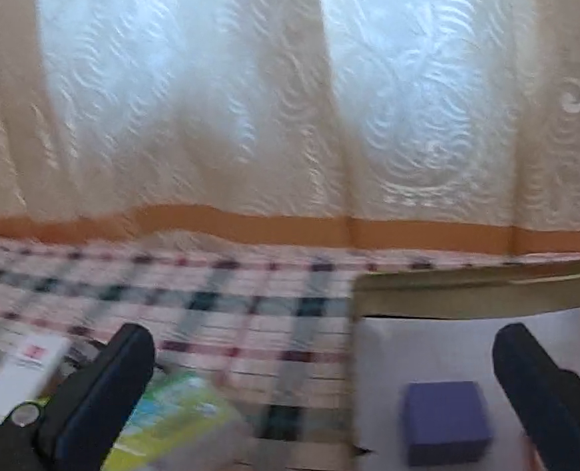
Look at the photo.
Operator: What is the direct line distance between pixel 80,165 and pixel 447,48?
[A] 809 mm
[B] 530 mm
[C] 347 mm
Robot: C
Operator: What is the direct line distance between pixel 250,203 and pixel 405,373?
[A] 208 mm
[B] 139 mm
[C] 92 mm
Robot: A
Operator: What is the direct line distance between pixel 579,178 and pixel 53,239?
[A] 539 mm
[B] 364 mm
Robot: A
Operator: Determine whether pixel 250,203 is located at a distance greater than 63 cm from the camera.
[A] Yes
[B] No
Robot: B
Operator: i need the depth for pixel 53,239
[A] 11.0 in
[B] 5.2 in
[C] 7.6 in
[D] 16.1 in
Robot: D
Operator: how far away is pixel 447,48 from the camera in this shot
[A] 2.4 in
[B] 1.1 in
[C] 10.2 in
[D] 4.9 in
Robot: C
